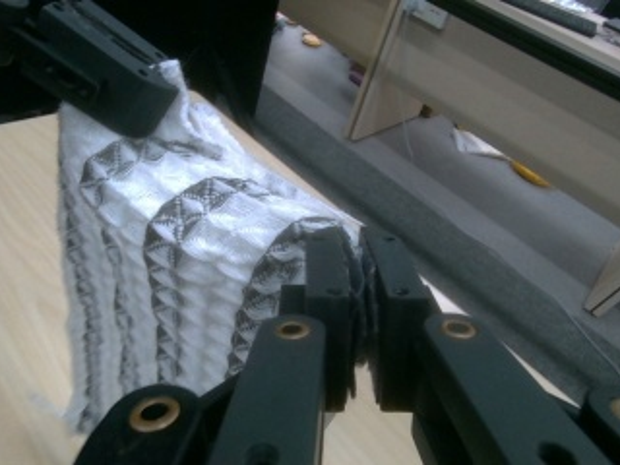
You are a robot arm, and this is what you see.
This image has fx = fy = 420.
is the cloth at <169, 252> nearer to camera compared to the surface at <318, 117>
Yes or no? Yes.
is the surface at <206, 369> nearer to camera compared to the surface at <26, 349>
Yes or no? Yes.
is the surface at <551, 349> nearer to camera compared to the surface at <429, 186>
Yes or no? Yes.
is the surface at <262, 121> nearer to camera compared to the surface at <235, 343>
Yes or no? No.
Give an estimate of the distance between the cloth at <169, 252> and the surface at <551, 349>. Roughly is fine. 156 cm.
